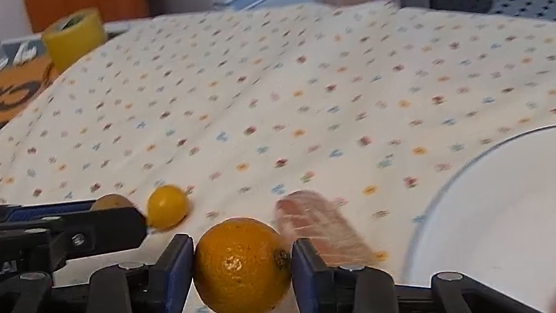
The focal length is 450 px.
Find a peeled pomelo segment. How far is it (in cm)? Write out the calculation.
Pixel: (324, 226)
Edges: (276, 204), (377, 258)
Size in the image = sqrt((377 - 276)**2 + (258 - 204)**2) = 115 px
Real size ~ 5.9 cm
Distance from the camera = focal length * real size / size in the image = 450 * 5.9 / 115 = 23.1 cm
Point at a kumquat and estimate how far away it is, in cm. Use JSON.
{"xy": [167, 205], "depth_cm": 26.3}
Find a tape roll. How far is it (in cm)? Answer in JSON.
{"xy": [75, 37], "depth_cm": 50.8}
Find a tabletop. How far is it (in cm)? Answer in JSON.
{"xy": [293, 77], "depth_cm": 36.5}
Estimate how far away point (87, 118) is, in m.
0.407
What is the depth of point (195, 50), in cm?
46.7
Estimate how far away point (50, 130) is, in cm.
38.5
